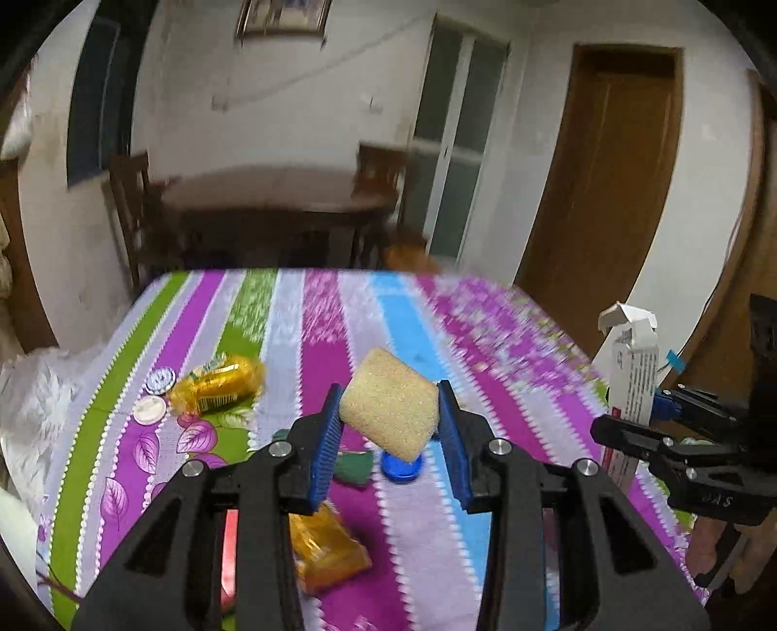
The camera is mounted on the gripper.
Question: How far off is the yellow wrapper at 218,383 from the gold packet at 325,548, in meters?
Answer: 0.177m or so.

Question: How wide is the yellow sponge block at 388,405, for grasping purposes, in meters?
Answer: Roughly 0.037m.

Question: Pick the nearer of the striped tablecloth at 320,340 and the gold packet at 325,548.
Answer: The gold packet is the nearer one.

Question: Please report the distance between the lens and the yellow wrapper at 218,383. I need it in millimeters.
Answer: I'd estimate 240mm.

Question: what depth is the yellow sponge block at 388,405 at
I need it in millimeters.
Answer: I'd estimate 104mm.

